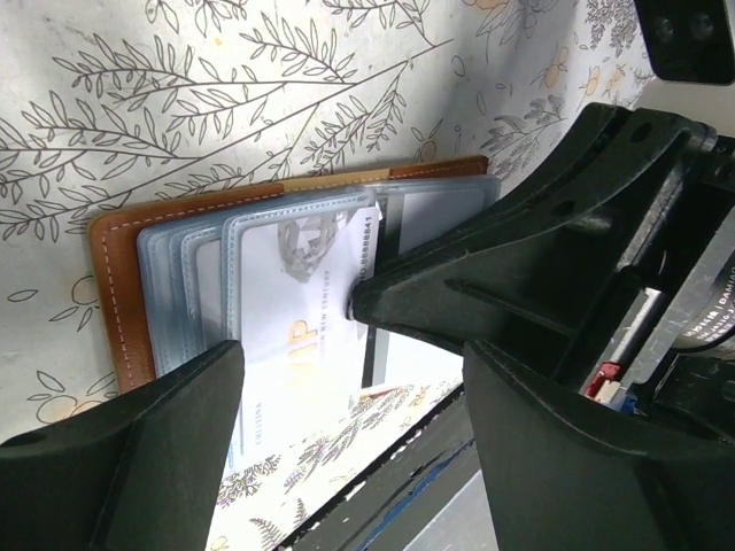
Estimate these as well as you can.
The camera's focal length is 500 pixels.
<question>Could you work out the distance between the spot at (87, 323) and the spot at (689, 518)?
A: 34 cm
B: 13 cm
C: 21 cm</question>
<answer>B</answer>
<question>Could you work out the distance between the spot at (720, 387) and the spot at (165, 154)?
A: 48 cm
B: 25 cm</question>
<answer>B</answer>
<question>Could you work out the distance between the spot at (631, 114) and the spot at (140, 527)?
A: 19 cm
B: 9 cm
C: 4 cm</question>
<answer>A</answer>
<question>Less than 25 cm from the camera: is that where the spot at (631, 114) is?
A: Yes
B: No</question>
<answer>A</answer>
<question>closer to camera: the spot at (342, 408) or the spot at (689, 518)?
A: the spot at (689, 518)
B: the spot at (342, 408)</question>
<answer>A</answer>
